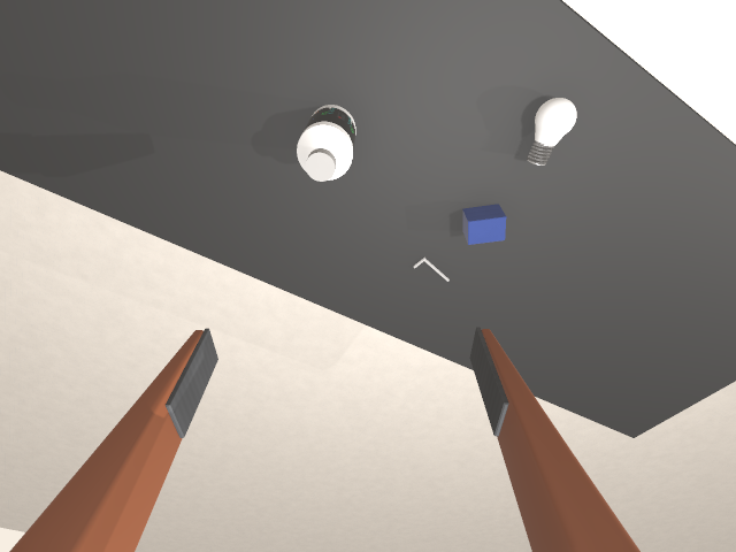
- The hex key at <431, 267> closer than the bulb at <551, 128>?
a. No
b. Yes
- a
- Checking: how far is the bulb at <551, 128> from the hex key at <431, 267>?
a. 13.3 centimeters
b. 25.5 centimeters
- b
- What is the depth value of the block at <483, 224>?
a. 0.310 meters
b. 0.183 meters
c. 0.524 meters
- c
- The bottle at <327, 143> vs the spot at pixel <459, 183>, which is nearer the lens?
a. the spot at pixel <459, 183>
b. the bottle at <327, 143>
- b
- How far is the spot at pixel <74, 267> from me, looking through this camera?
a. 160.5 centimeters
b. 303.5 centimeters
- a
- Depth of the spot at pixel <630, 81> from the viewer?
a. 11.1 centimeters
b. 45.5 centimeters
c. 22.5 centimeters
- b
